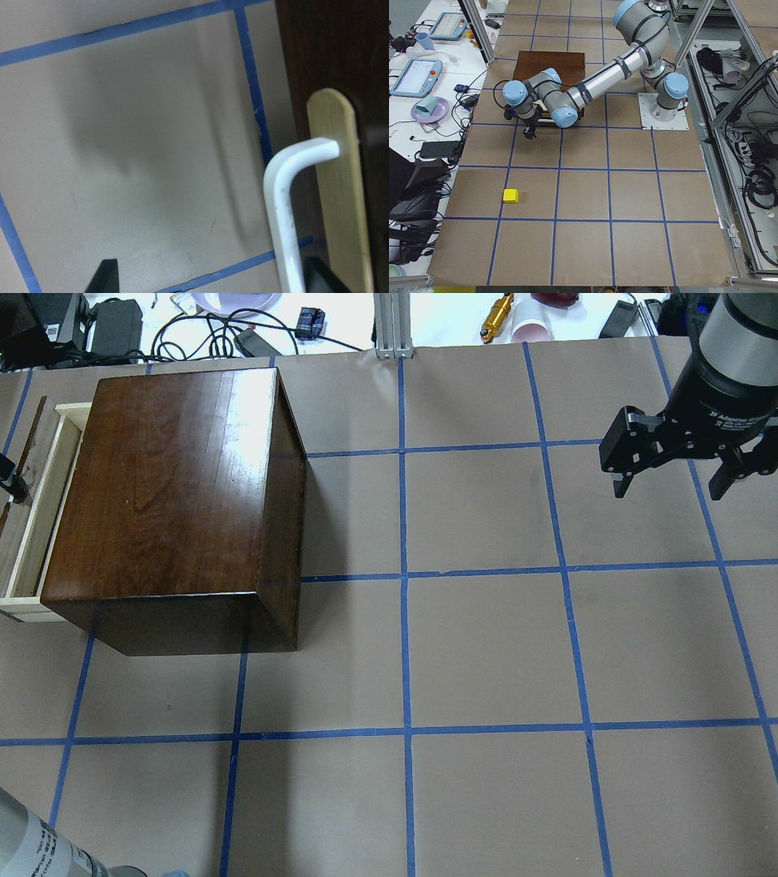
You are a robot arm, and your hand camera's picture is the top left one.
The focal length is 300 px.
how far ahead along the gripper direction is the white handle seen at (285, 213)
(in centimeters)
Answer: 1.1 centimeters
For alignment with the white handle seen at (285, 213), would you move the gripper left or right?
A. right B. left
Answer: A
